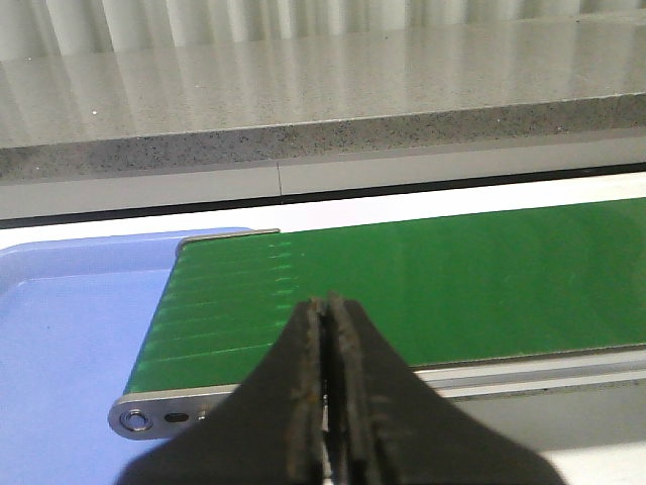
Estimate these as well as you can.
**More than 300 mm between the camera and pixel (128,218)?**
yes

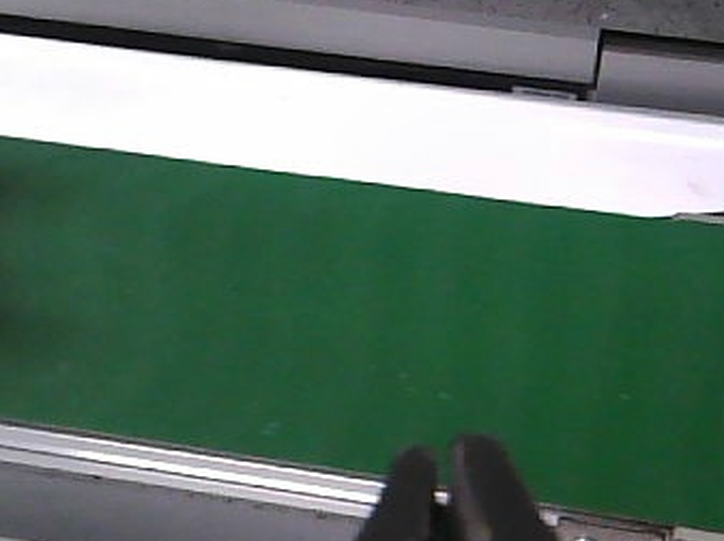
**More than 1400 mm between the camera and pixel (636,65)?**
no

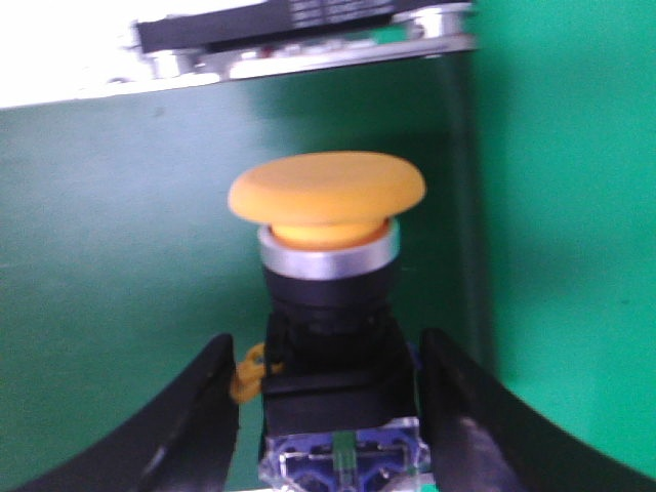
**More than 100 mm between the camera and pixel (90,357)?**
yes

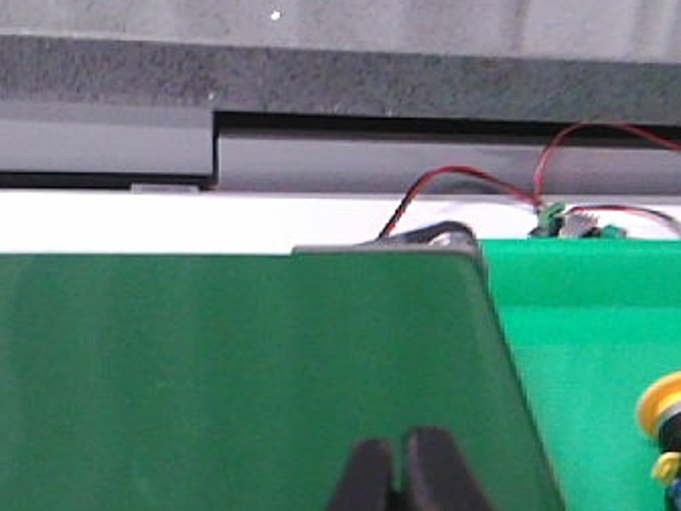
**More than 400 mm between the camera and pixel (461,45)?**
yes

